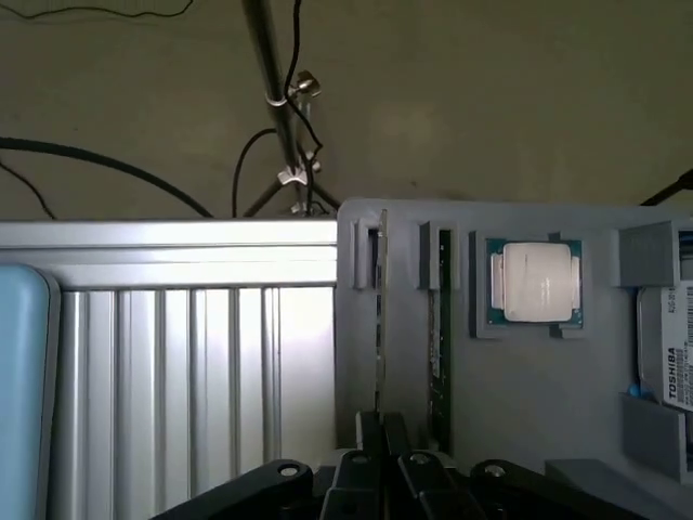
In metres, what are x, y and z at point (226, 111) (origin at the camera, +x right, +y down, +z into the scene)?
(-0.309, -0.400, 1.102)

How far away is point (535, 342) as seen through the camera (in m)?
0.234

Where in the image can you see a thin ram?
[379, 324]

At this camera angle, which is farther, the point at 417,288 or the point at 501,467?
the point at 417,288

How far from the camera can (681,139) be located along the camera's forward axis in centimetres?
118.2

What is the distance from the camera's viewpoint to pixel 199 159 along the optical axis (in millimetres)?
1086

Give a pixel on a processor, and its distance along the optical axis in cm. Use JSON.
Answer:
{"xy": [534, 284], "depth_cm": 22.1}

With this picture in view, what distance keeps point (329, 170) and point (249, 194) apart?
0.215 metres

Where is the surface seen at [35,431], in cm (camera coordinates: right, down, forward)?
(-14.5, 7.8, 19.7)

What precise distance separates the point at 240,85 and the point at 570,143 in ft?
2.963

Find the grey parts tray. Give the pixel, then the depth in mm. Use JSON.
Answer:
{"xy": [543, 389], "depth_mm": 233}

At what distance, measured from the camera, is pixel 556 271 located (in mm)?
222

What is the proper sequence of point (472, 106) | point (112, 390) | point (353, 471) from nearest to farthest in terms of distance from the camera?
point (353, 471) < point (112, 390) < point (472, 106)

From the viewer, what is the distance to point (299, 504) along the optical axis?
0.314ft

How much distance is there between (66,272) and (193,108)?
3.250 ft

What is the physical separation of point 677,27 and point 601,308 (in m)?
1.450

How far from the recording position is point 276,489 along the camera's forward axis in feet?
0.308

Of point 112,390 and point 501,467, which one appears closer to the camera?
point 501,467

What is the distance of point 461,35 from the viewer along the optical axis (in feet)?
3.835

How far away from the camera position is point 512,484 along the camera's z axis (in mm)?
95
